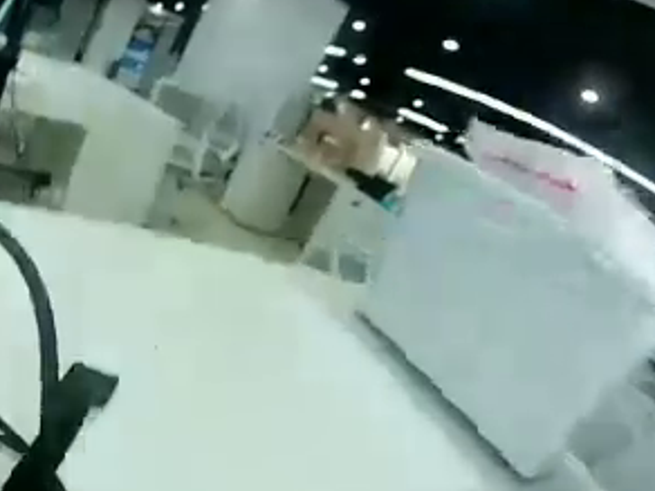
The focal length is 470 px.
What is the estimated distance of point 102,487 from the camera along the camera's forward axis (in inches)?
7.93

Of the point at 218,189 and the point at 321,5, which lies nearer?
the point at 218,189

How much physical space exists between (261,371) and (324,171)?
3359 mm

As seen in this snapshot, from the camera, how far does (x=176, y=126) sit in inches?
79.79

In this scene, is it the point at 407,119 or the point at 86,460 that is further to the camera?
the point at 407,119

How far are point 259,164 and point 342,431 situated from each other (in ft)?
11.829

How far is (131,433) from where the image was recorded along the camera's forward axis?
0.823ft

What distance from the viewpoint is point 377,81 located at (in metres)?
5.550

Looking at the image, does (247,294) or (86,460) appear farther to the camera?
(247,294)

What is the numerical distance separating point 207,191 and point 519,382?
3.952 meters

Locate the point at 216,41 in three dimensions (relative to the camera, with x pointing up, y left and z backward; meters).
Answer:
(2.233, 1.048, -4.691)

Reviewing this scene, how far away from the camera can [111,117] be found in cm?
178.6

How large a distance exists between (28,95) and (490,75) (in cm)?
472.4

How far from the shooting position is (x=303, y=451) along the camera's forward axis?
33.0cm

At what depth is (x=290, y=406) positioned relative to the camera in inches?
14.90

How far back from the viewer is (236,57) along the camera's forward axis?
182.05 inches

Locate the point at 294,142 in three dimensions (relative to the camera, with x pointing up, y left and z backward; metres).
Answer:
(0.958, 0.268, -4.343)

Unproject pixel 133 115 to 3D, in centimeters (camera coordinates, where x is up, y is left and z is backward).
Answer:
(58.2, 78.0, -185.1)

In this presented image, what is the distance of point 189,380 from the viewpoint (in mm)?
338

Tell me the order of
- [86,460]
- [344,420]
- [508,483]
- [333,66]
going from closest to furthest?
[86,460] → [344,420] → [508,483] → [333,66]

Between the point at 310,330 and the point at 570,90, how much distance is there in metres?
4.659

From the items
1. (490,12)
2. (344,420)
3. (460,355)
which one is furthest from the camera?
(490,12)

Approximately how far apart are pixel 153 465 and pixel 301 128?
14.619 ft
